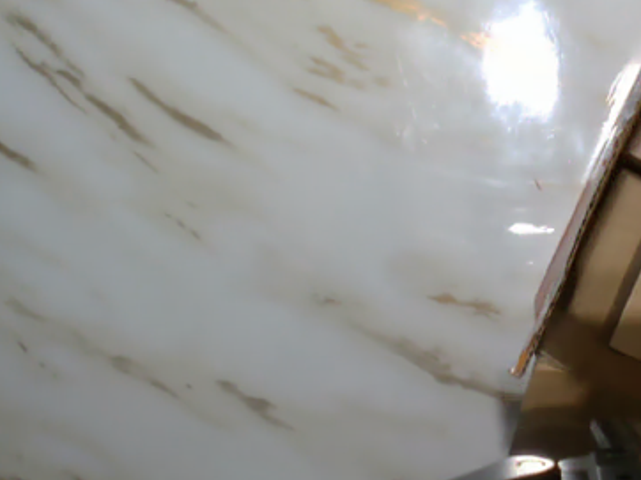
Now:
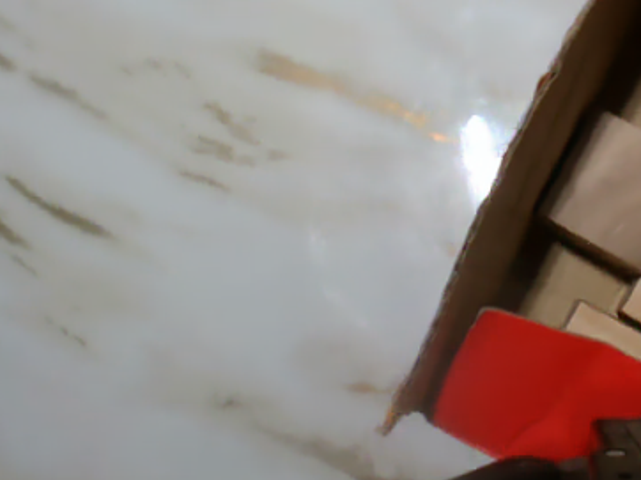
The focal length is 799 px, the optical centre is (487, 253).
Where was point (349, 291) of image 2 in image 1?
[441, 213]
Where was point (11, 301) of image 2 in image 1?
[134, 195]
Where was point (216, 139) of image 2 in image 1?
[328, 60]
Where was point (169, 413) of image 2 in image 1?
[273, 306]
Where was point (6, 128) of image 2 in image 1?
[131, 32]
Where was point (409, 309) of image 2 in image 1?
[494, 234]
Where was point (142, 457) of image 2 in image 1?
[248, 342]
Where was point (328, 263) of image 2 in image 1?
[423, 185]
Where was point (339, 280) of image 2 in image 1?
[432, 202]
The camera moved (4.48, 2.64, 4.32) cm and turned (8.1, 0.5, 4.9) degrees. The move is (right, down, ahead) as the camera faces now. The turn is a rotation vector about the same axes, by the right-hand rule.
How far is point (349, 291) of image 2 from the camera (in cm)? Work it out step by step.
In image 1: (441, 213)
Lens distortion: small
With the camera's turn undone = (441, 213) rotated by (-8.1, -0.5, -4.9) degrees = (435, 330)
Disparity in x = 435 - 349 = 86 px
Pixels from centre = 435 - 487 = -52 px
Depth = (focal length * move right - pixels from centre * move ahead) / disparity = (799 * 4.48 - (-52) * 4.32) / 86 = (3579.52 - (-224.64)) / 86 = 3804.16 / 86 = 44.2 cm
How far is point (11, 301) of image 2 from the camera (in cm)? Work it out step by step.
In image 1: (134, 195)
Lens distortion: small
With the camera's turn undone = (134, 195) rotated by (-8.1, -0.5, -4.9) degrees = (126, 339)
Disparity in x = 126 - 11 = 115 px
Pixels from centre = 126 - 487 = -361 px
Depth = (focal length * move right - pixels from centre * move ahead) / disparity = (799 * 4.48 - (-361) * 4.32) / 115 = (3579.52 - (-1559.52)) / 115 = 5139.04 / 115 = 44.7 cm
